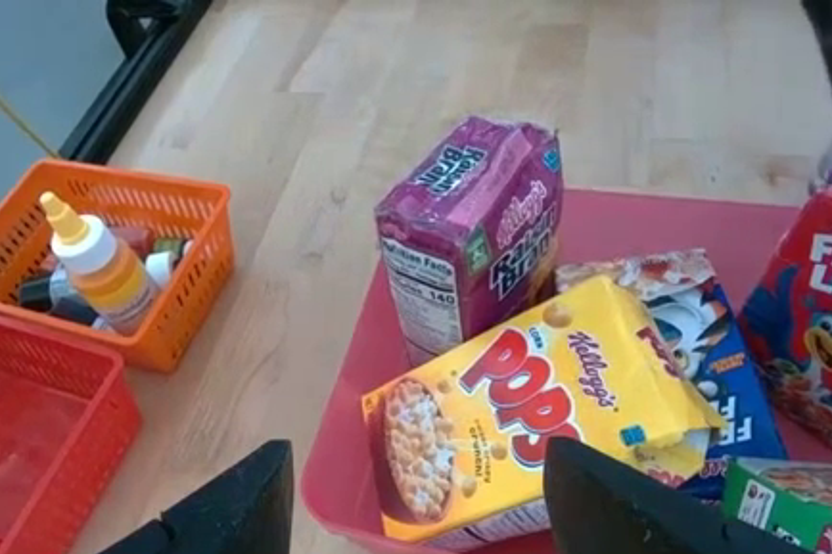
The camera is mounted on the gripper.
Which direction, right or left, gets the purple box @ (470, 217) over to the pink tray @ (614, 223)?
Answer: right
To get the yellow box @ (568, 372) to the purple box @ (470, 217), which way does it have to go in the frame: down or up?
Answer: up
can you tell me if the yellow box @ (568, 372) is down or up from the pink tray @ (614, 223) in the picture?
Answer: down
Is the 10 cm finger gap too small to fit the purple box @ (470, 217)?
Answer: nope
